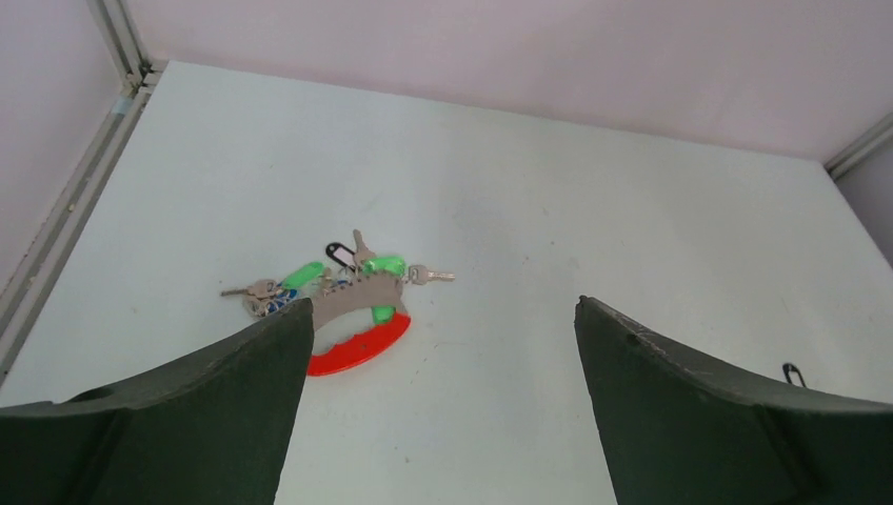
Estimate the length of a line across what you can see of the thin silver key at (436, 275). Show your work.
Actual span ≈ 5.3 cm
Edges: (408, 275), (454, 275)
Apparent span = 454 - 408 = 46 px
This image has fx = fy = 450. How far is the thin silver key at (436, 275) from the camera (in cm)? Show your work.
Depth = focal length × actual span / apparent span = 450 × 5.3 / 46 = 51.8 cm
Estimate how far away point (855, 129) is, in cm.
77.9
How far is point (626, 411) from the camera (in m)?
0.108
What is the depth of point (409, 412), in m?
0.429
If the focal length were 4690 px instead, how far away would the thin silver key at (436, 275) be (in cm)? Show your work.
Depth = focal length × actual span / apparent span = 4690 × 5.3 / 46 = 540.4 cm
